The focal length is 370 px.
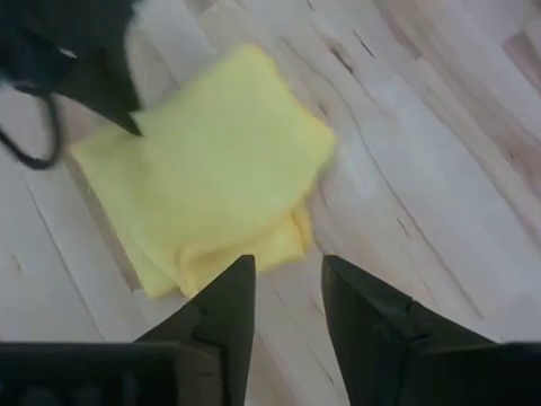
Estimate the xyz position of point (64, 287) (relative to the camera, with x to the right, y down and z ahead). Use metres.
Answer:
(-0.185, 0.075, 0.318)

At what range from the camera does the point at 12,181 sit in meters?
0.338

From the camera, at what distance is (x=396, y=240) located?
0.917 ft

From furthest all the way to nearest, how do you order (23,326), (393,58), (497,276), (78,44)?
(23,326) > (393,58) > (497,276) > (78,44)

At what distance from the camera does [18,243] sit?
33.0 centimetres

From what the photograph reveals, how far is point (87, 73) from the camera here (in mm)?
202

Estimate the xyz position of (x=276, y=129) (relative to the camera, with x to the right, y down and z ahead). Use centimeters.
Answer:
(0.4, -5.7, 28.2)

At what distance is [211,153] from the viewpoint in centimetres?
28.3

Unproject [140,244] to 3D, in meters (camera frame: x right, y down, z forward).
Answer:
(-0.106, 0.033, 0.293)

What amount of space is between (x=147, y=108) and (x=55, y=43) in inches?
5.58

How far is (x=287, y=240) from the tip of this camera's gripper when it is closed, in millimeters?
175

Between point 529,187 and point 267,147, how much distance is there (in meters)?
0.190

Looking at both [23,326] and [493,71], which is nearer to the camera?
[493,71]

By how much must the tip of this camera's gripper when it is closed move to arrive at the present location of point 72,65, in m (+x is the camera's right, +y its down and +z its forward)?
(-0.114, -0.094, 0.085)

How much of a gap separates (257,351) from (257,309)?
32 millimetres

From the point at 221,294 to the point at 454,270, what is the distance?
0.800 feet

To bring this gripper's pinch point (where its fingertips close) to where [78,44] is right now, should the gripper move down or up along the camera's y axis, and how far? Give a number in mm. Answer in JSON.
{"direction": "up", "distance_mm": 105}

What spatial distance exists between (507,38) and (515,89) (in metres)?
0.040

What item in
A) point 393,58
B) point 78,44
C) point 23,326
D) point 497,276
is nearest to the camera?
point 78,44

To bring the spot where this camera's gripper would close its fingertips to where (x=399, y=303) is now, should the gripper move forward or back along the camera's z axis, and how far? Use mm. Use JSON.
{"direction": "back", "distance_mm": 36}

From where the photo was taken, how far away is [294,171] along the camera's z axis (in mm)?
282

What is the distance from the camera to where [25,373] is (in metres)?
0.034

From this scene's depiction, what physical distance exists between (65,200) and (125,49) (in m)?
0.176

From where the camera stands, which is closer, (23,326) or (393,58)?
(393,58)

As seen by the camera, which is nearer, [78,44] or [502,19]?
[78,44]

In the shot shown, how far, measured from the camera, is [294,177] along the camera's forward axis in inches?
11.10

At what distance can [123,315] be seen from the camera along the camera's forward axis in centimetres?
30.8
